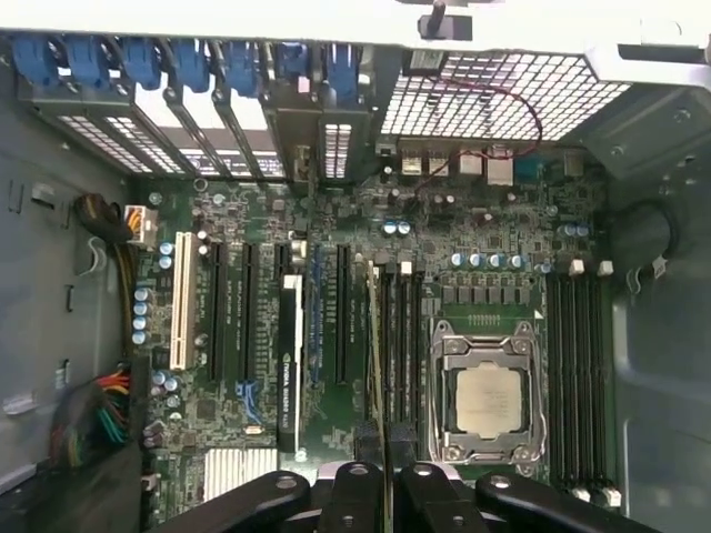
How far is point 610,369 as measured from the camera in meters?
0.299

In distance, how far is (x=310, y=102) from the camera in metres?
0.190

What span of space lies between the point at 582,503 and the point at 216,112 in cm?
19.6

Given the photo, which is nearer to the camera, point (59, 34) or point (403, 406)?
point (59, 34)

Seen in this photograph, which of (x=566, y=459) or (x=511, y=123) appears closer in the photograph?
(x=511, y=123)

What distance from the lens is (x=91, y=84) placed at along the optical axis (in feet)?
0.586

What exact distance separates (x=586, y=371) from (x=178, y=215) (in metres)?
0.292

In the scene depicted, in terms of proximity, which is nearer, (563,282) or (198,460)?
(198,460)

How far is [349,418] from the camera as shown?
0.942 ft

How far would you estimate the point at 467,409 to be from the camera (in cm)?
28.4

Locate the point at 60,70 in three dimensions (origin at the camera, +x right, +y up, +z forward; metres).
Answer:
(-0.120, 0.083, 0.178)

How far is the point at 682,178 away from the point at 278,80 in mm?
223

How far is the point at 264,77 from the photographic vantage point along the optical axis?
182mm

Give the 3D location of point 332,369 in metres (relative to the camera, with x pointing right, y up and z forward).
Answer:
(-0.014, -0.063, 0.289)

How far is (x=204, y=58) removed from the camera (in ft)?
0.555

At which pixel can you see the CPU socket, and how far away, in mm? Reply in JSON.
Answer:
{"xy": [486, 398], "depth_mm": 285}

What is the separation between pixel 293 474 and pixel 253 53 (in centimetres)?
14.9

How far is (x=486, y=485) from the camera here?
10.0 cm
